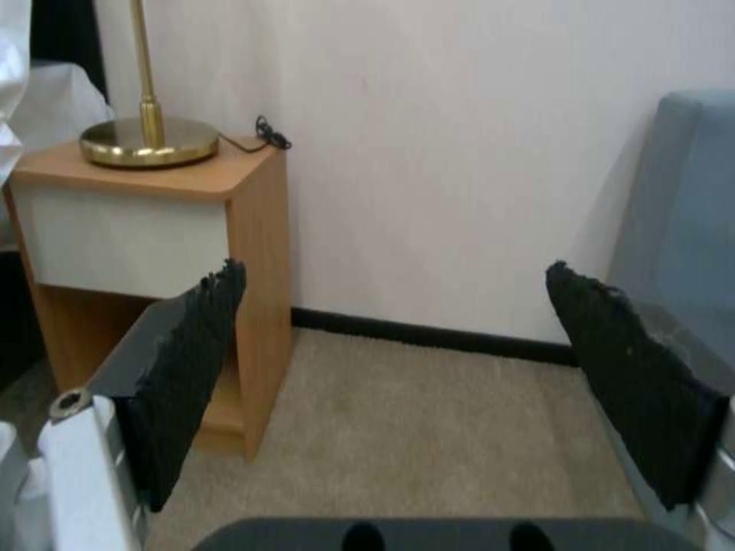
Which is nearer to the camera, would you say: the spot at <370, 85> or the spot at <403, 332>? spot at <370, 85>
Which is nearer to the camera, would you say: the spot at <596, 52> or the spot at <133, 107>? spot at <596, 52>
Which is nearer to the camera, would you say: the spot at <565, 457> or the spot at <214, 188>? spot at <214, 188>
How far does the spot at <554, 54> lie from the point of view of this shot? (Unit: meters) Digits only. 0.789
